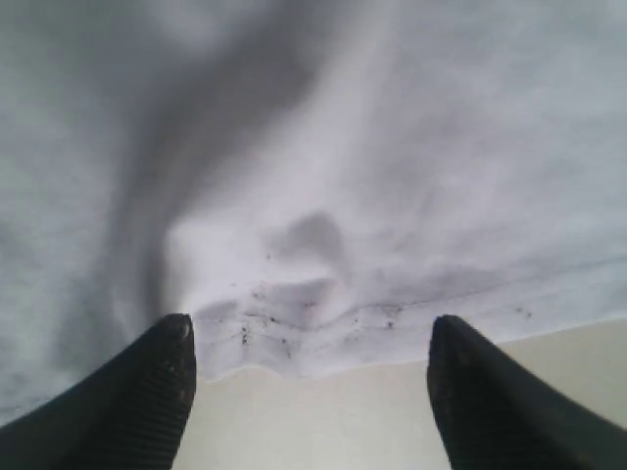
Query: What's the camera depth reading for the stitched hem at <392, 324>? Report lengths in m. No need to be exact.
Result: 0.15
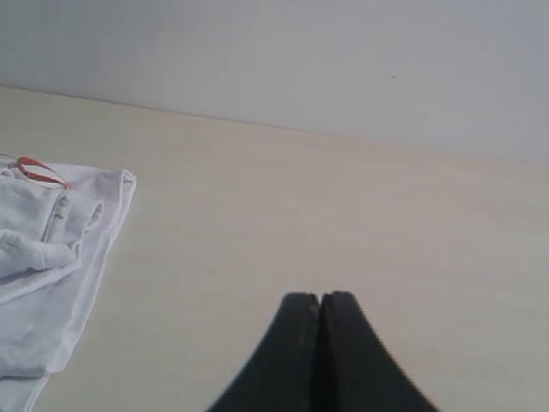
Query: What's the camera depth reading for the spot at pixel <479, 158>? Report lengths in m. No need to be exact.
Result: 0.68
